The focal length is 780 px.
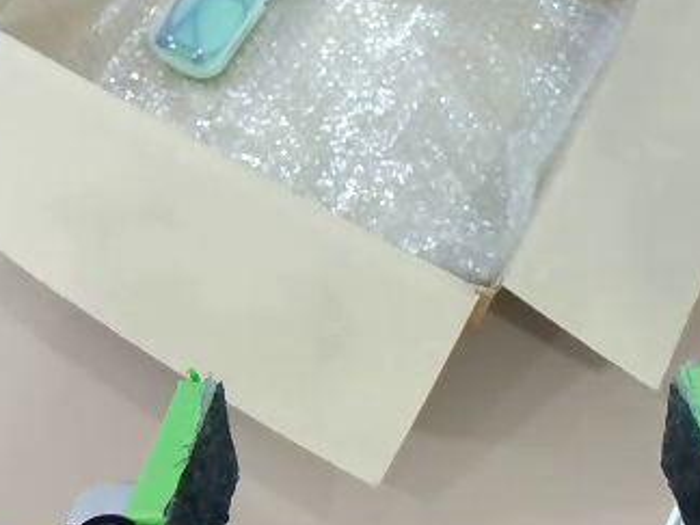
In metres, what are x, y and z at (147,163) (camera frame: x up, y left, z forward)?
(0.055, 0.116, 0.435)

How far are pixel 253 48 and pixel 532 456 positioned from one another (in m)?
0.335

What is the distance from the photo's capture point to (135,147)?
0.436 m

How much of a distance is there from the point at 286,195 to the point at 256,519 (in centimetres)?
20.4

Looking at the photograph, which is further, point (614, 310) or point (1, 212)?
point (1, 212)

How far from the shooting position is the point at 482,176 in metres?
0.507

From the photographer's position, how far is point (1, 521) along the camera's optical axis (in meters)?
0.473

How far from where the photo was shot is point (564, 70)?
515 millimetres

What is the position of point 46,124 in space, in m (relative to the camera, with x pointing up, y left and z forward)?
(0.081, 0.188, 0.453)

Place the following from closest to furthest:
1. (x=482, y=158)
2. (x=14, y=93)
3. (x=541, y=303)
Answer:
1. (x=541, y=303)
2. (x=14, y=93)
3. (x=482, y=158)

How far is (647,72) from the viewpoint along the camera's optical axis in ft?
1.385

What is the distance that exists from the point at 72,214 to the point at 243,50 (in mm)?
174

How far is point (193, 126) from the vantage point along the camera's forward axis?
0.527 metres

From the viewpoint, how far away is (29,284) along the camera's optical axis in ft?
1.681

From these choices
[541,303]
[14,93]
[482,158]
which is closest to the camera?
[541,303]

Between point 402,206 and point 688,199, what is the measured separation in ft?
0.591

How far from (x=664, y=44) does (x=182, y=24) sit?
1.062 ft

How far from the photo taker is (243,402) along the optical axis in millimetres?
446

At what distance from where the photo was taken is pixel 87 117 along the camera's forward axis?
1.452 feet

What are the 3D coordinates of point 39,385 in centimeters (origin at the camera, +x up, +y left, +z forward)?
(-8.5, 20.7, 49.5)

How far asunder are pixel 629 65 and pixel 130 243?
0.307 metres

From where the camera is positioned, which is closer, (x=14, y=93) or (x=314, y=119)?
(x=14, y=93)

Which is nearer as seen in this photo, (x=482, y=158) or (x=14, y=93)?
(x=14, y=93)
